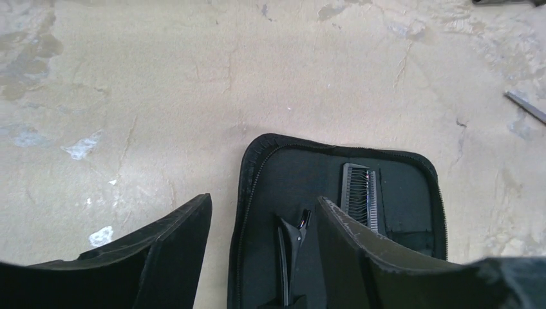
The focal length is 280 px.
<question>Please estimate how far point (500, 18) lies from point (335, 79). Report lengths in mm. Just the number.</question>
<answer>229</answer>
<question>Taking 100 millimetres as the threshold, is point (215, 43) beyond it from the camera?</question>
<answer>yep</answer>
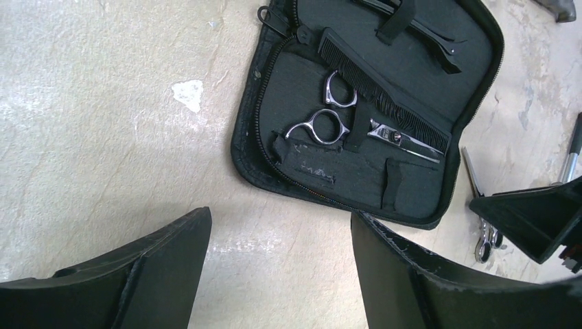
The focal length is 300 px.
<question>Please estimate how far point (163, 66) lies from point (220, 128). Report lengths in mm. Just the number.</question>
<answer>43</answer>
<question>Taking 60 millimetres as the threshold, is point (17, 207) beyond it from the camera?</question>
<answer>yep</answer>
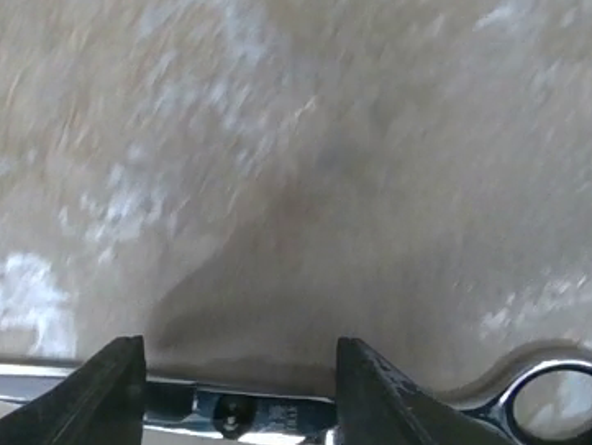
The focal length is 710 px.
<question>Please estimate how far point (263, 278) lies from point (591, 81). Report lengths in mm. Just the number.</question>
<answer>75</answer>
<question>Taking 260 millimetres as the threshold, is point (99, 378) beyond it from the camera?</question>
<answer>nope</answer>
